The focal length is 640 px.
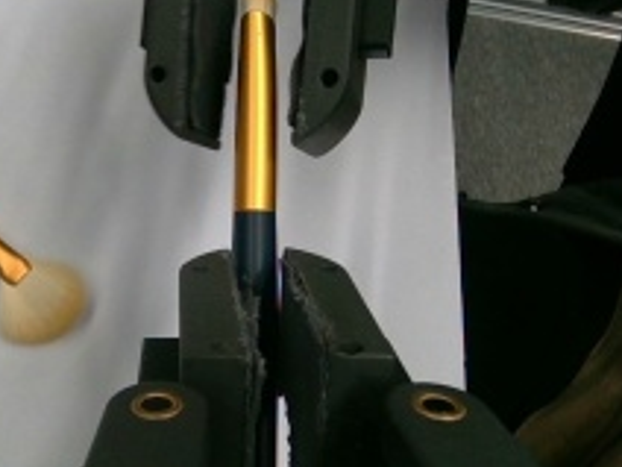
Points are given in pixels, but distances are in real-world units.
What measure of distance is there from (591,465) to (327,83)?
24.1cm

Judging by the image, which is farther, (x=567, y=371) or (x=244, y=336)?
(x=567, y=371)

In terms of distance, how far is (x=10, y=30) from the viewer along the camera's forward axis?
0.23 meters

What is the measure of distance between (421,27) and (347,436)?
0.22 meters

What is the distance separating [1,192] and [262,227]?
0.14m

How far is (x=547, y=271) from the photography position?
14.23 inches

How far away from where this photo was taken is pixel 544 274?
1.181 feet

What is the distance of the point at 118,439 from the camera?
0.06 m

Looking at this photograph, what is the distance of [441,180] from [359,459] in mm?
161

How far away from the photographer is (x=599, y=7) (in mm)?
1388

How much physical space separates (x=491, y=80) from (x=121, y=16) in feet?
3.59

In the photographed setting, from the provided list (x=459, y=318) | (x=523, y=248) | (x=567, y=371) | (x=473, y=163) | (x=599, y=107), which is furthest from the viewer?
(x=473, y=163)

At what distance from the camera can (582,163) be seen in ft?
1.52

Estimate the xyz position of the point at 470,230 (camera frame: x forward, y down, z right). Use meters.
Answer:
(0.382, -0.001, 0.088)

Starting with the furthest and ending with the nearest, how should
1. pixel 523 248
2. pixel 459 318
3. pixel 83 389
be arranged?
1. pixel 523 248
2. pixel 459 318
3. pixel 83 389

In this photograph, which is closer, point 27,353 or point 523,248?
point 27,353

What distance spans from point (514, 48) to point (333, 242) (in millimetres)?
1214

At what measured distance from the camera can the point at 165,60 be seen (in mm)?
111

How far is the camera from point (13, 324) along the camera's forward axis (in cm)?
16.6

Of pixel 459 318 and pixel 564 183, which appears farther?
pixel 564 183

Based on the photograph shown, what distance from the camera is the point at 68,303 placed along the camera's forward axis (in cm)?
17.0

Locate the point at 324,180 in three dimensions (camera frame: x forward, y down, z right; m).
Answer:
(0.217, -0.017, 0.003)

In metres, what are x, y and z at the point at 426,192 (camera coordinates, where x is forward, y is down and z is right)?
(0.223, -0.013, 0.037)
